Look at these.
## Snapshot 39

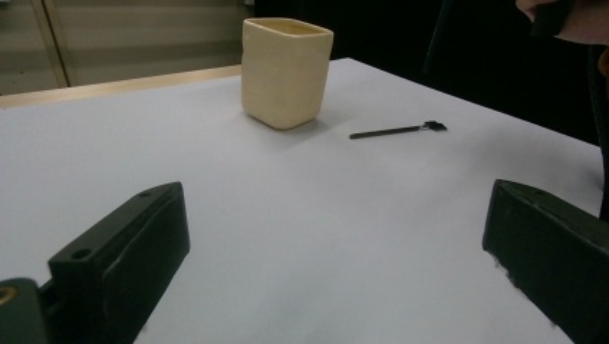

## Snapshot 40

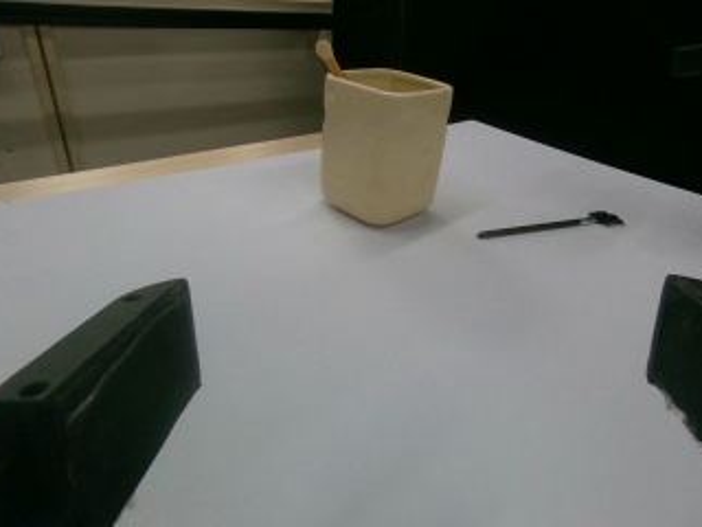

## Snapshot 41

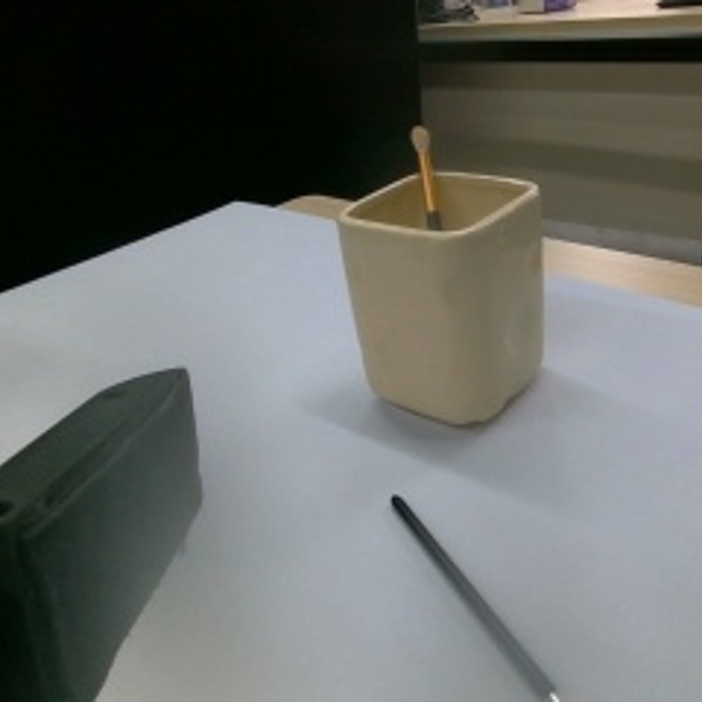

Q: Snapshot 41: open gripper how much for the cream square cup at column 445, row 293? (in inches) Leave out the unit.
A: 3.8
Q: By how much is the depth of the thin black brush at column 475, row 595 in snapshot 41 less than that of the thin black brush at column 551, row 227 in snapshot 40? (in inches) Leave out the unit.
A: 7.3
